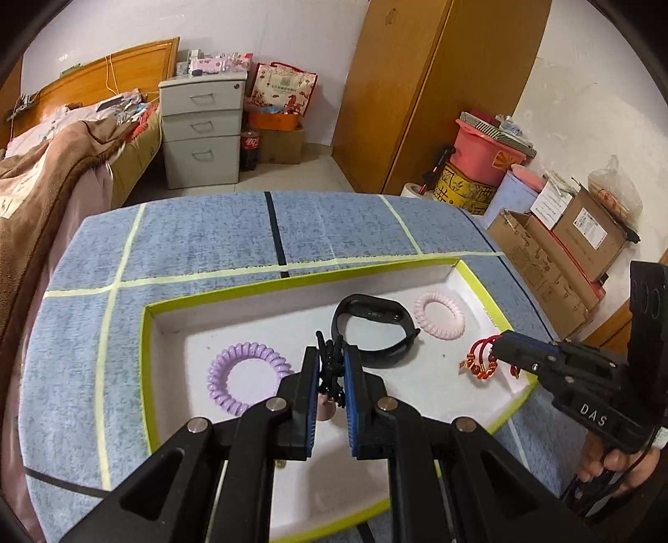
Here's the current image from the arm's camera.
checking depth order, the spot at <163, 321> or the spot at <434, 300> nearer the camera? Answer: The spot at <163, 321>
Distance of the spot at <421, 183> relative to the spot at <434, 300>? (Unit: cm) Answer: 99.4 cm
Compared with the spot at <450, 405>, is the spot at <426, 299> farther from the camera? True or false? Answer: True
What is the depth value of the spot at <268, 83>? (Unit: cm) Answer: 103.3 cm
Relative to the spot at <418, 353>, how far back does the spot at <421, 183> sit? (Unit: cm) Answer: 84.9 cm
